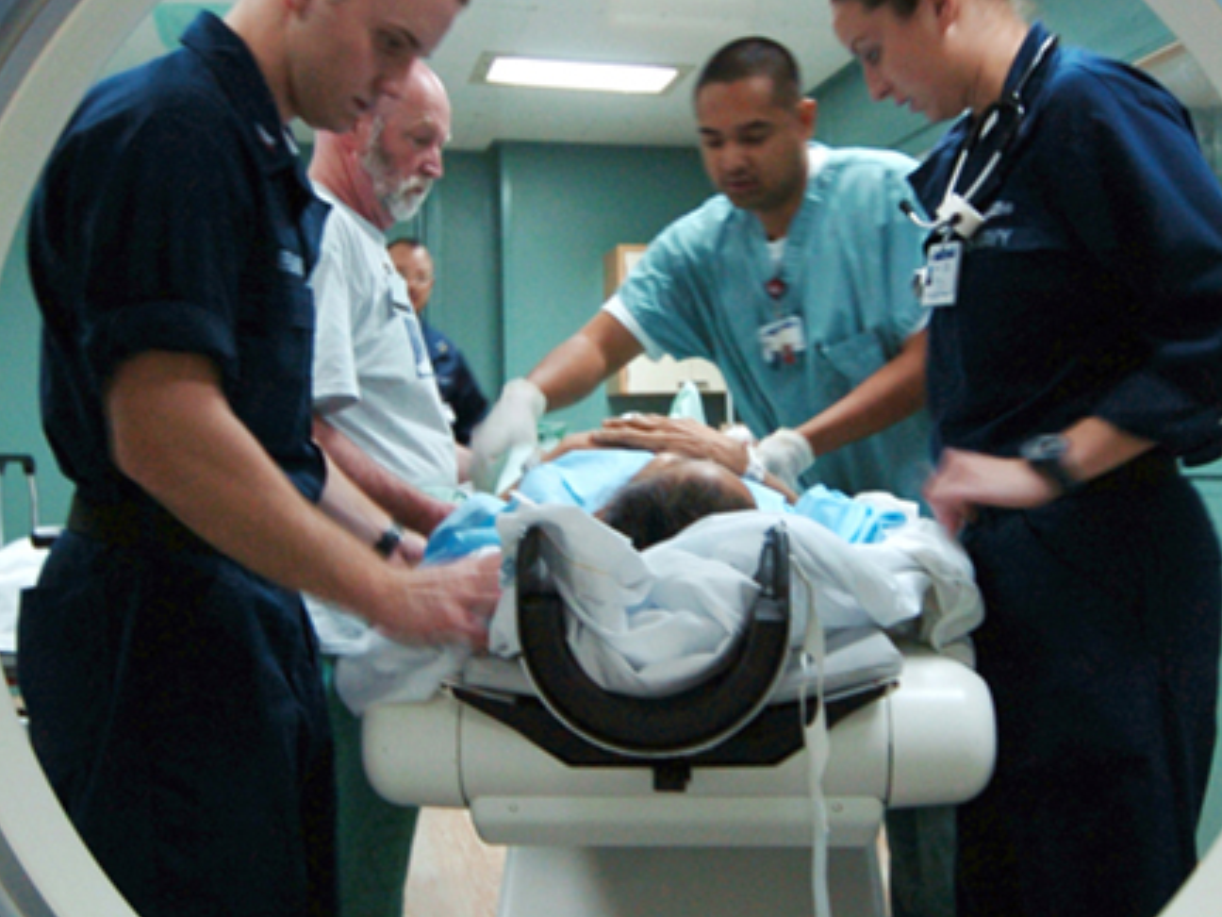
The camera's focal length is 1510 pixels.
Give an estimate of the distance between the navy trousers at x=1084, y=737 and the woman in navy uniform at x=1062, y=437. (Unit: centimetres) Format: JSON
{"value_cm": 32.2}

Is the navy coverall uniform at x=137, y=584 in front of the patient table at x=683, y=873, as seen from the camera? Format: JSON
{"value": true}

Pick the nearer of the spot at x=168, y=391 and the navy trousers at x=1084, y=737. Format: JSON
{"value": "spot at x=168, y=391"}

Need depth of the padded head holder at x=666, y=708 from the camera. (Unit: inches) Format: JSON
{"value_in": 55.6}

